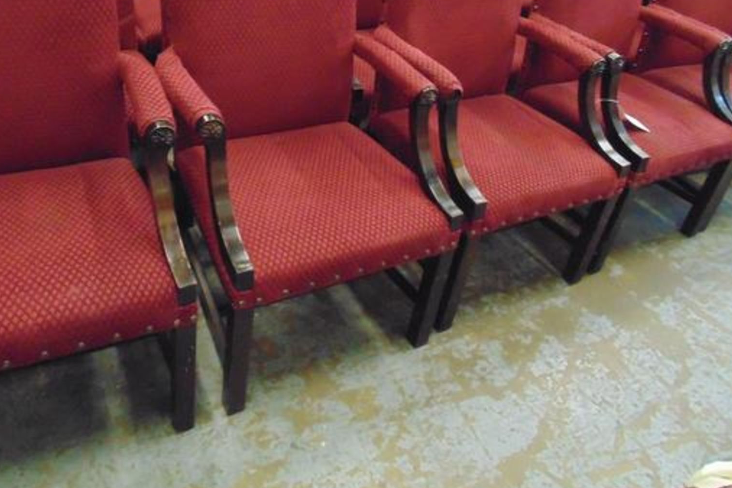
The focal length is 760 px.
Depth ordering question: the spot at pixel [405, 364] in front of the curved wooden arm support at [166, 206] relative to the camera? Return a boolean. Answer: false
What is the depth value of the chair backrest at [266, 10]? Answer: 1.92 metres
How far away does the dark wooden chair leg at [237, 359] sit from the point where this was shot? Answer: 1.72 metres
